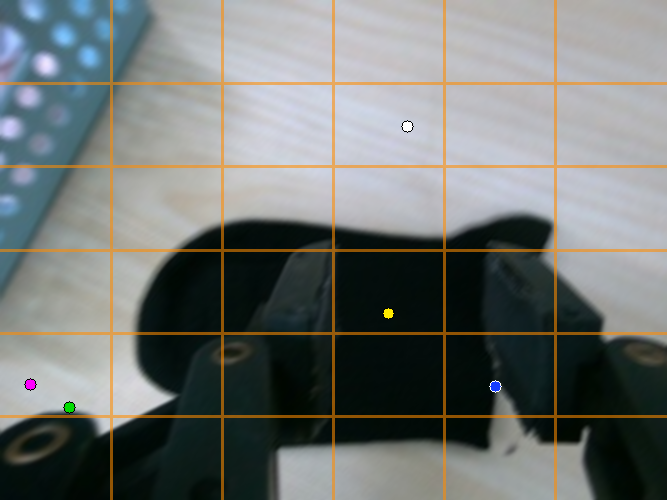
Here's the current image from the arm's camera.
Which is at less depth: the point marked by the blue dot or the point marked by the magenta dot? The point marked by the blue dot
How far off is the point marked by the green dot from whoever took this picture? 20.5 cm
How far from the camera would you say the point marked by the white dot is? 20.4 cm
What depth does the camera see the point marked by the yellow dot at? 18.6 cm
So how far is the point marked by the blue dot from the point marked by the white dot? 11.8 cm
